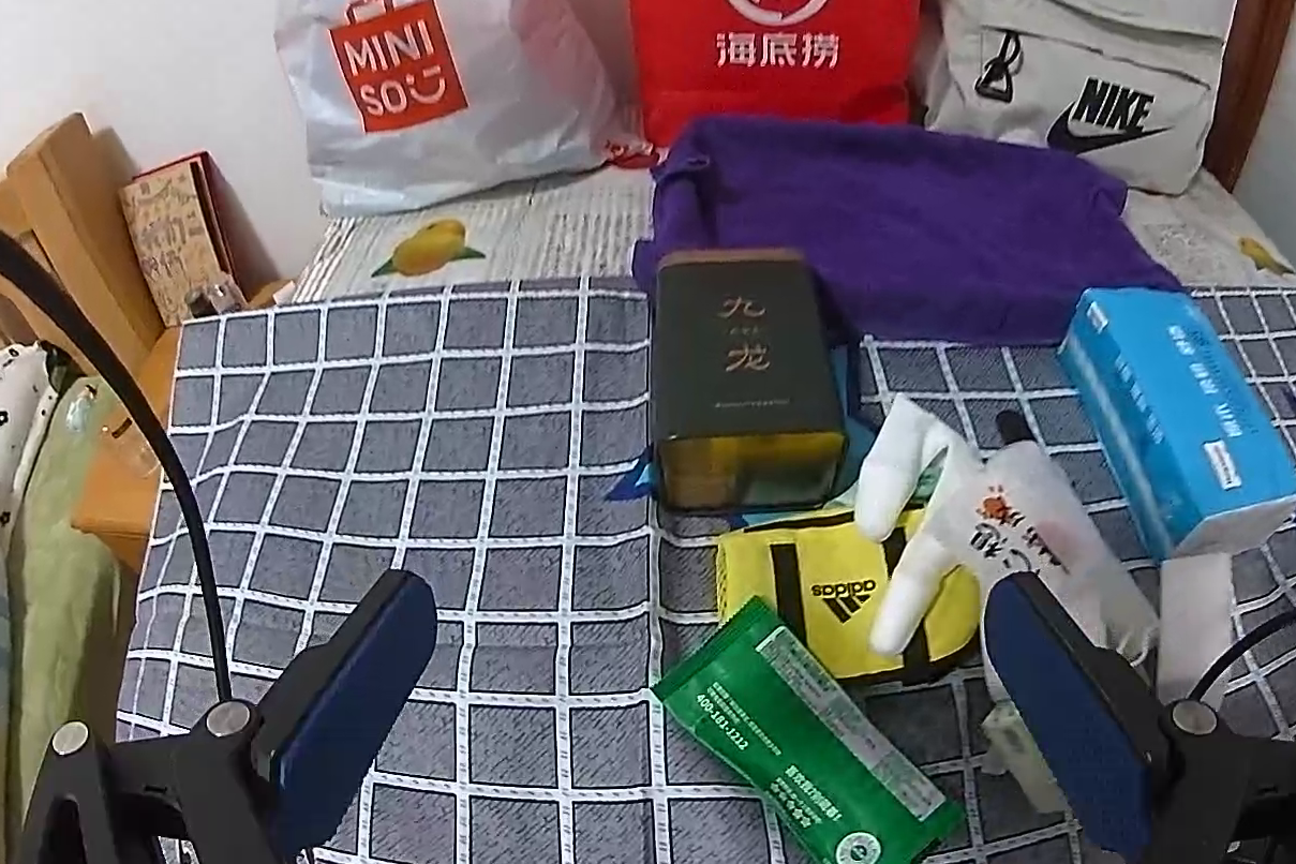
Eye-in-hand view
For the dark box, the width is 8 centimeters.
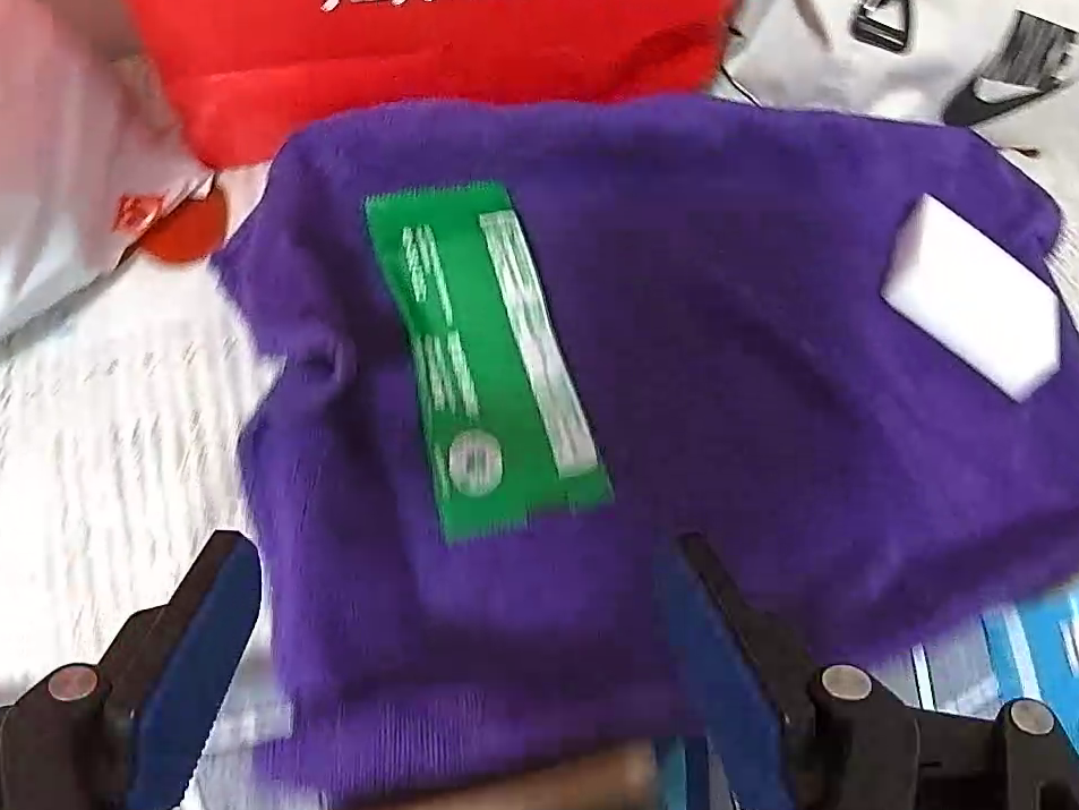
For the green label, the width is 5 centimeters.
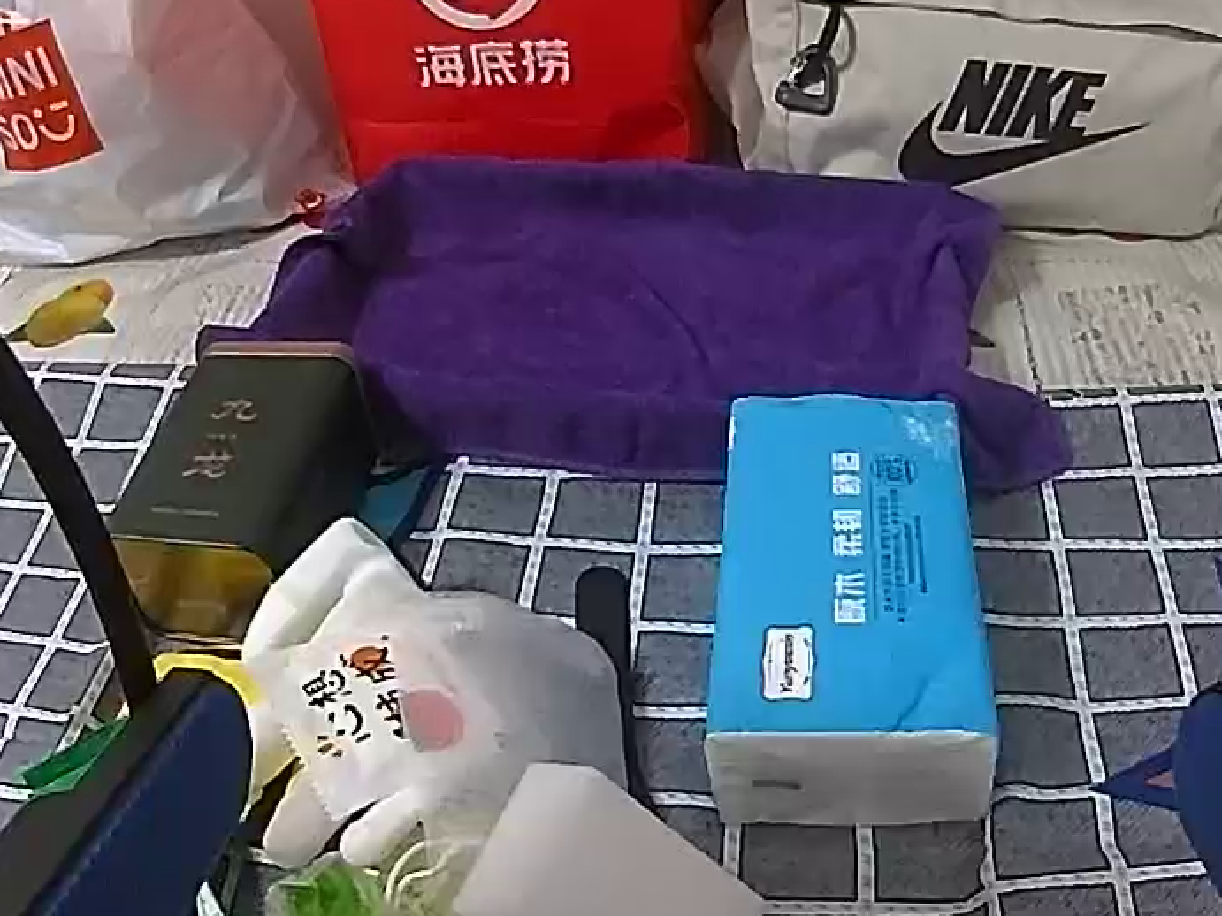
For the blue tissue pack, the width is 8 centimeters.
